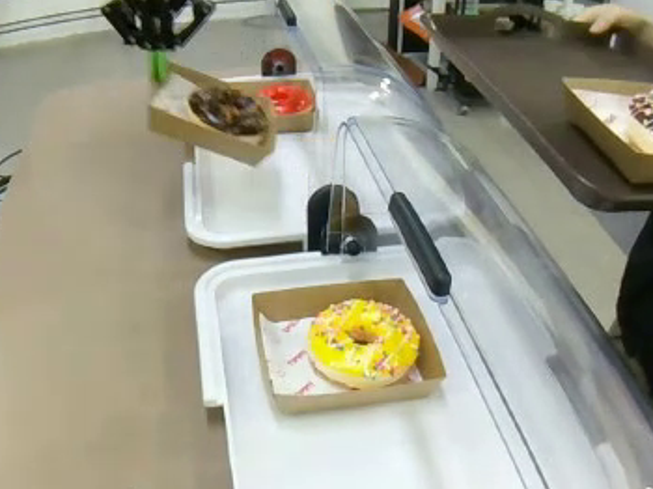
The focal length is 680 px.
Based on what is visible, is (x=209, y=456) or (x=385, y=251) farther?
(x=385, y=251)

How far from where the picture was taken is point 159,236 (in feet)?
2.440

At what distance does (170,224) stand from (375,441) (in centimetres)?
37.9

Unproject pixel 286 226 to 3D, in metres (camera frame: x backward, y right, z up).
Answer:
(-0.719, -0.042, 0.019)

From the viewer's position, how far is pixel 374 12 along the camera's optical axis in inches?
173.62

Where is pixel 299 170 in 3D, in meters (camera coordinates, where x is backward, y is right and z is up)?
(-0.854, -0.034, 0.094)

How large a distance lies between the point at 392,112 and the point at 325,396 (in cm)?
26.7

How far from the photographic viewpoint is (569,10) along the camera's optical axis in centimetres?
294.6

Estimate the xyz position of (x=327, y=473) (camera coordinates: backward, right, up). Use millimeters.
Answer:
(-479, 1, -168)

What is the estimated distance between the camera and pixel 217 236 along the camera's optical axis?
0.700 m

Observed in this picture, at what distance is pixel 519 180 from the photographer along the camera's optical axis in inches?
102.99

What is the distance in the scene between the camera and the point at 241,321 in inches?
24.00

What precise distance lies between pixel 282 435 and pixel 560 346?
244mm

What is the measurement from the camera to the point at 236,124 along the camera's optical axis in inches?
28.76

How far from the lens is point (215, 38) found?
3.946 meters

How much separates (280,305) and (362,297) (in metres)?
0.075

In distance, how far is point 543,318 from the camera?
14.42 inches

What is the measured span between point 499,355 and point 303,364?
26.5 cm

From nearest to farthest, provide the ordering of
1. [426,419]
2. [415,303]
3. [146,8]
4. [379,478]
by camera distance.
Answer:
[379,478], [426,419], [415,303], [146,8]

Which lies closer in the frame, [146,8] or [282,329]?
[282,329]

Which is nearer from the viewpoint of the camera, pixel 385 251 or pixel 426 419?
pixel 426 419

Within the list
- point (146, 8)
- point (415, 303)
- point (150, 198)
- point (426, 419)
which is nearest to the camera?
point (426, 419)

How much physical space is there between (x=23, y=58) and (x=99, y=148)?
3454 millimetres
